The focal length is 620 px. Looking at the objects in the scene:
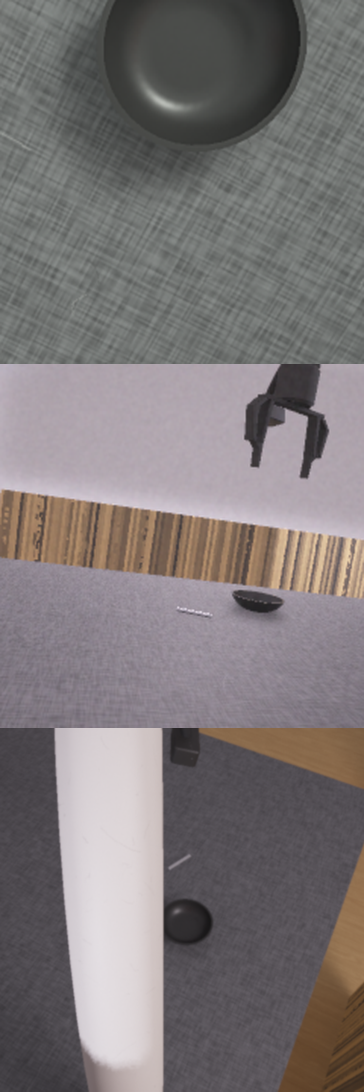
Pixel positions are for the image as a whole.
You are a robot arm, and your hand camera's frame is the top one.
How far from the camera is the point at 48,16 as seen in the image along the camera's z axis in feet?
0.957

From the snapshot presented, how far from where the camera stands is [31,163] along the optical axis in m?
0.299

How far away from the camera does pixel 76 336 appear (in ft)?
1.040

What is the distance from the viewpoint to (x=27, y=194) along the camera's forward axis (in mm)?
301

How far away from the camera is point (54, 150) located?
11.85 inches
